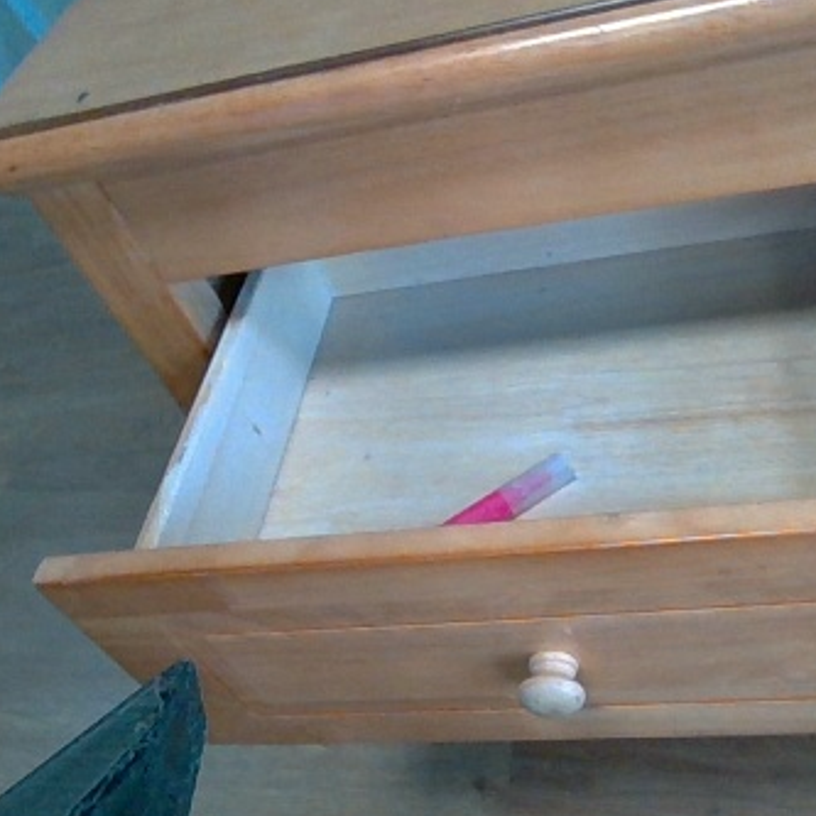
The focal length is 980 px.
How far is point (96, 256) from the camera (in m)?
0.456
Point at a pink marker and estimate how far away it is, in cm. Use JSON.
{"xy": [532, 486], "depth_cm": 46.3}
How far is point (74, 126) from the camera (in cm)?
39.6
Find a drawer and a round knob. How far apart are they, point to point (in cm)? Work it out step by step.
Drawer: pixel (814, 530), depth ≈ 28.9 cm
Round knob: pixel (555, 694), depth ≈ 34.6 cm
Offset across the image ≈ 9.6 cm
Depth offset = 34.6 - 28.9 = 5.7 cm
Distance = √(offset across the image² + depth offset²) = √(9.6² + 5.7²) = 11.2 cm
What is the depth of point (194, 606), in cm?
35.6
